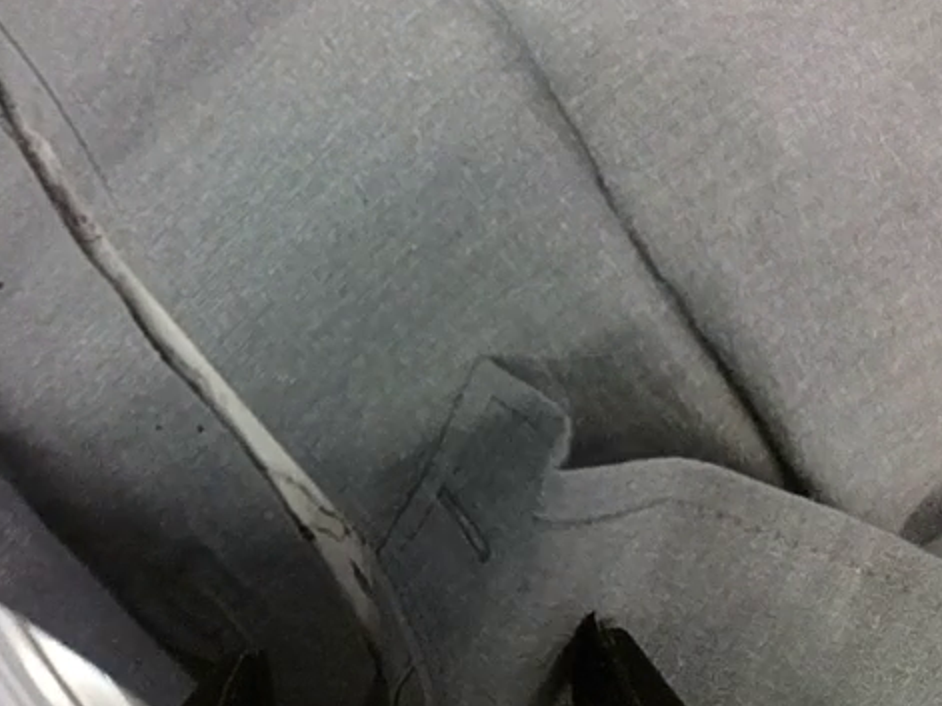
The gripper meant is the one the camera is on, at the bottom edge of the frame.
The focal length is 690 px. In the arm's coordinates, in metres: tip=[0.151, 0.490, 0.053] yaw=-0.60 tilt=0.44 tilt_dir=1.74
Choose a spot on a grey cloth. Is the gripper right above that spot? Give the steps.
Grey cloth: at (677, 139)
Going straight down, the gripper lands at: (444, 613)
Error right in the image ≈ 0.037 m
Error up in the image ≈ 0.081 m
Image right, in the arm's axes = (cos(yaw), sin(yaw)) = (cos(-0.60), sin(-0.60)) = (0.825, -0.565)
Image up, in the arm's axes = (-sin(yaw), cos(yaw)) = (0.565, 0.825)
Move = error right × image right + error up × image up = 0.037 × (0.825, -0.565) + 0.081 × (0.565, 0.825) = (0.076, 0.046) m
Goal = tip + move = (0.151, 0.490) + (0.076, 0.046) = (0.227, 0.536) m
Distance to move = √(0.076² + 0.046²) = 0.089 m
Lined up (within 0.02 m)? 0.089 ≥ 0.02, so no
